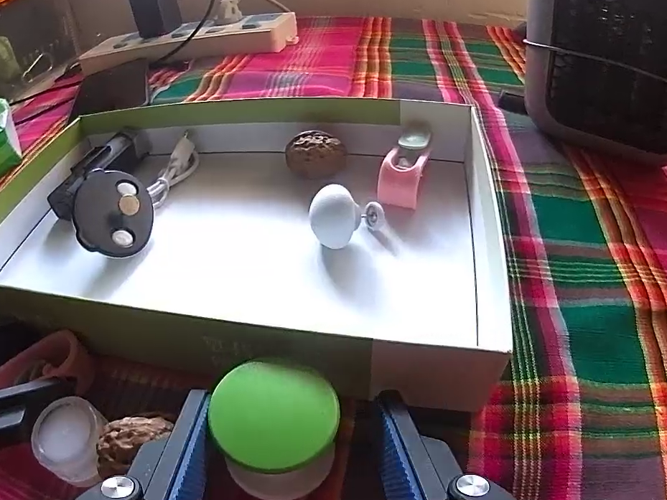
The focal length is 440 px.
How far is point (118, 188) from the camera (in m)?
0.198
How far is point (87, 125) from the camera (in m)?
0.253
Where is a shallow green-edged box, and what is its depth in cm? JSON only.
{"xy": [294, 338], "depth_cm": 11.8}
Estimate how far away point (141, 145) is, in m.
0.250
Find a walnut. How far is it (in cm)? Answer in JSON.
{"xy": [316, 155], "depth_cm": 20.2}
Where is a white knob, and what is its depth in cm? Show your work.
Position in the image: (334, 216)
Opposite edges: (317, 192), (350, 240)
Span in the image = sqrt((350 - 317)^2 + (240 - 192)^2) = 58 px
Physical span: about 2.4 cm
Distance = focal length * physical span / span in the image = 440 * 2.4 / 58 = 18.2 cm
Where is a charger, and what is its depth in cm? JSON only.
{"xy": [154, 7], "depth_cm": 39.1}
